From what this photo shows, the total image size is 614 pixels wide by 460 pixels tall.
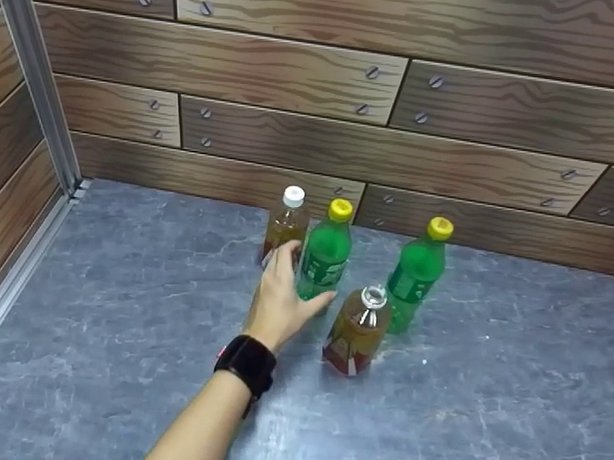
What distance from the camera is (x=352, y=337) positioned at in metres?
0.647

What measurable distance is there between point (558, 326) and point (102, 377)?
2.480ft

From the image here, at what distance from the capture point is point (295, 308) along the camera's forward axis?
615 mm

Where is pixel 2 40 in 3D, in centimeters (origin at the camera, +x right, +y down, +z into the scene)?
(-46.9, -29.3, 63.5)

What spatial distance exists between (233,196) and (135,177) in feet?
0.677

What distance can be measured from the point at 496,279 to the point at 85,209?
0.792 metres

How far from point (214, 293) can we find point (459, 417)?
1.358 ft

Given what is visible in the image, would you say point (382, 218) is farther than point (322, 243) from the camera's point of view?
Yes

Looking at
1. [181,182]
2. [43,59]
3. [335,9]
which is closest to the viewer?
[335,9]

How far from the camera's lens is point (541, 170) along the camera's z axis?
80.4cm

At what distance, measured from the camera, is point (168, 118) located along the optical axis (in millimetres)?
785

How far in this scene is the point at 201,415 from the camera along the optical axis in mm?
499

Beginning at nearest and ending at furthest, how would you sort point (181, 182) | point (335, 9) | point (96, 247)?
point (335, 9), point (96, 247), point (181, 182)

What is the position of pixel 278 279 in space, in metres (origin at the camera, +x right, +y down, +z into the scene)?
(-0.039, 0.067, 0.620)

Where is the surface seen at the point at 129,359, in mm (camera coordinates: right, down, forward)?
(-270, 199, 679)

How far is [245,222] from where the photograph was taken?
0.885m

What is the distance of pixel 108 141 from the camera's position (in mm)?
824

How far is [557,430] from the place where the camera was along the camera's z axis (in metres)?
0.732

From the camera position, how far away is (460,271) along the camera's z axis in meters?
0.896

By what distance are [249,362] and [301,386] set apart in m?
0.181

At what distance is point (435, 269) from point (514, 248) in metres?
0.343

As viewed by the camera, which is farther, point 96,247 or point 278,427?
point 96,247
